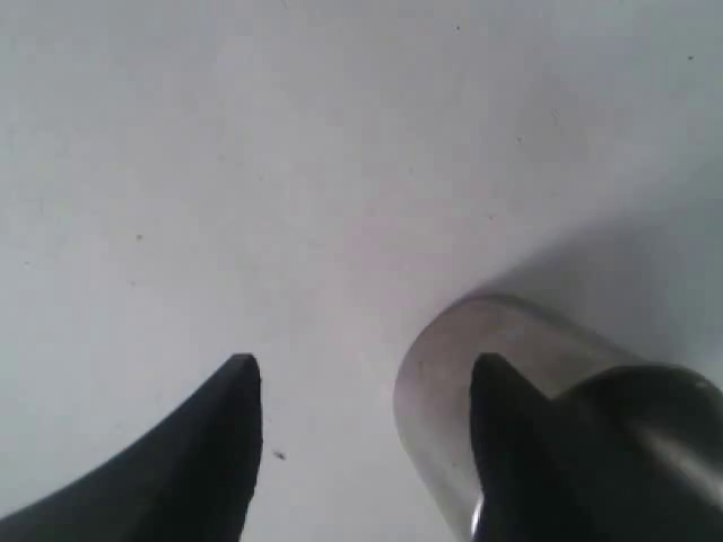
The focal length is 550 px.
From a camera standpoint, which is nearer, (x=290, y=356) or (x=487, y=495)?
(x=487, y=495)

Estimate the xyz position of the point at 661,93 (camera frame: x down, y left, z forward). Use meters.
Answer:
(-0.059, -0.117, 0.218)

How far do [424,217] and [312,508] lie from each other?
0.378ft

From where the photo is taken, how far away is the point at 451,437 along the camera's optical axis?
0.162m

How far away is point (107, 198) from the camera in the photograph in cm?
17.8

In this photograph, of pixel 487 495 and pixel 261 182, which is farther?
pixel 261 182

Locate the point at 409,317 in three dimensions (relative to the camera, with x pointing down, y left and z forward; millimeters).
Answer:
(27, -19, 208)

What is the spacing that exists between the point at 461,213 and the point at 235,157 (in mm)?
84

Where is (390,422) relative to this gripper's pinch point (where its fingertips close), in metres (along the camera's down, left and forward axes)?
(0.035, -0.010, 0.091)

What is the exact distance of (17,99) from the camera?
6.63 inches

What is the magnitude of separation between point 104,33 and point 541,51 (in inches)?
5.79

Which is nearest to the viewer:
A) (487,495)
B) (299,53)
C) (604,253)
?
(487,495)

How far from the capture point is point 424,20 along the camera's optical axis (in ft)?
0.629

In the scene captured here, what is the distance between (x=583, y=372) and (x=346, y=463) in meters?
0.102

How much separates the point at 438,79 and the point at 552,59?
4.4cm

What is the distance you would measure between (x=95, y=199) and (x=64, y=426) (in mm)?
74

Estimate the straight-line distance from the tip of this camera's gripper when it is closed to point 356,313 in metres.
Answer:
0.084

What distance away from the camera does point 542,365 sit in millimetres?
153

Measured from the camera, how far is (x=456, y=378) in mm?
175

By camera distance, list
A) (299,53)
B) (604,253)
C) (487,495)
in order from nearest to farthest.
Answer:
1. (487,495)
2. (299,53)
3. (604,253)

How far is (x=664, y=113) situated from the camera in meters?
0.221

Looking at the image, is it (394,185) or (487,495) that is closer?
(487,495)

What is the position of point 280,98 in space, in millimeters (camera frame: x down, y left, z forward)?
(-50, 27, 188)

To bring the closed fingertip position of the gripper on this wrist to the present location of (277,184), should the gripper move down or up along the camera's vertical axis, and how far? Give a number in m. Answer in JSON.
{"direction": "up", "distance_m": 0.053}

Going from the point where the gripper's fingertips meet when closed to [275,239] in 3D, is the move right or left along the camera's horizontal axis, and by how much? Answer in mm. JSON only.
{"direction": "left", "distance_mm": 31}

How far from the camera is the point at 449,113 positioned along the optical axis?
19.9cm

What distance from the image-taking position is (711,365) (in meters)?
0.244
